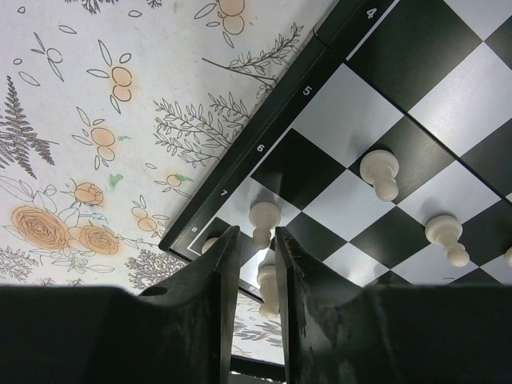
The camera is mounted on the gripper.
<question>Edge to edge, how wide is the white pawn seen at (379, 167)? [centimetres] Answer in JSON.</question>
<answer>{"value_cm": 1.4}</answer>
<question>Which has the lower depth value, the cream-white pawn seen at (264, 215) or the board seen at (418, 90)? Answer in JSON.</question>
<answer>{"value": "board"}</answer>
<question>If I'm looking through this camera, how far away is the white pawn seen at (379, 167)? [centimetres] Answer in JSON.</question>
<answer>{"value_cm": 13.0}</answer>
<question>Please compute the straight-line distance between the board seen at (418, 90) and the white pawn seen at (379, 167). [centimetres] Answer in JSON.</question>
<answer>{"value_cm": 3.3}</answer>
